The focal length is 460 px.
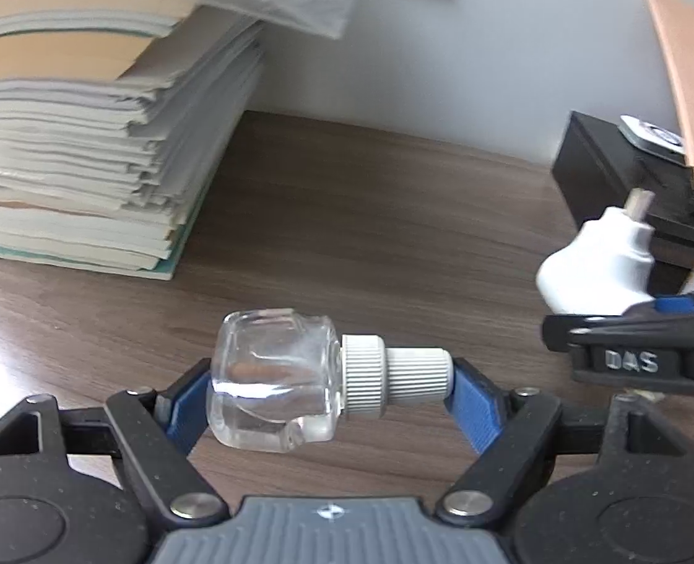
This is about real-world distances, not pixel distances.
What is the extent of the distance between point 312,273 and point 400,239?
0.079 m

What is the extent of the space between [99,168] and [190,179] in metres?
0.059

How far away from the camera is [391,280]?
313mm

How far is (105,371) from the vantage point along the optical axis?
23.0 cm

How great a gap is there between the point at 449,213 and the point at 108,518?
1.190 feet

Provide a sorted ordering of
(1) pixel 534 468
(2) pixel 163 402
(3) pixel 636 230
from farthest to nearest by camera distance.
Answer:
1. (3) pixel 636 230
2. (2) pixel 163 402
3. (1) pixel 534 468

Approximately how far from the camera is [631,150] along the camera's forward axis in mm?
369

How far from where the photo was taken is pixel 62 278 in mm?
272

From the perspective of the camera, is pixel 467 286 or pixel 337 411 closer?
pixel 337 411

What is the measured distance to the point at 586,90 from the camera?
1.413 feet

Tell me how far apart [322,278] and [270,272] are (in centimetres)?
3.4

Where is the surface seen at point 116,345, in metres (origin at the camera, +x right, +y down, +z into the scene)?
(-0.134, 0.038, 0.243)

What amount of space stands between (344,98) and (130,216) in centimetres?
31.4

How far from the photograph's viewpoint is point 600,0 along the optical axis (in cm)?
36.2

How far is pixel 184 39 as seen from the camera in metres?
0.232

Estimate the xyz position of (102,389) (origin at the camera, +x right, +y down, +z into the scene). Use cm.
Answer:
(-13.2, 6.0, 22.0)

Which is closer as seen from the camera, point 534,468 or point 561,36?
point 534,468

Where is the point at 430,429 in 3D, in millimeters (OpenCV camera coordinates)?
(44, 78, 233)

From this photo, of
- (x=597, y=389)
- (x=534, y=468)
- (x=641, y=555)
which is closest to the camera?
(x=641, y=555)

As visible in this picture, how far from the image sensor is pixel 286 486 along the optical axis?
0.201 meters

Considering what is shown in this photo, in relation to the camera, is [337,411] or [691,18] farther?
[691,18]

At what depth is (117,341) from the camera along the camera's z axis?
0.245 m

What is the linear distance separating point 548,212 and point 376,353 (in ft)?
1.121
